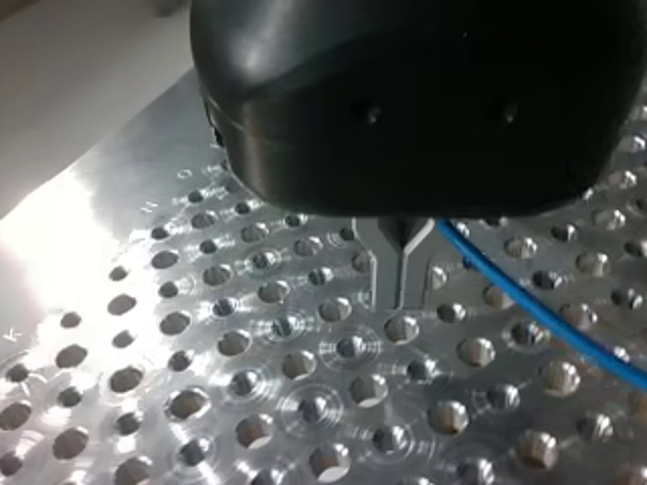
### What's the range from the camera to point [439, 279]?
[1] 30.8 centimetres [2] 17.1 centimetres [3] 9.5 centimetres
2

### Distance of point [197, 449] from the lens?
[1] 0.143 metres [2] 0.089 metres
1

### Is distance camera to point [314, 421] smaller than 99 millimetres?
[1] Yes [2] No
2

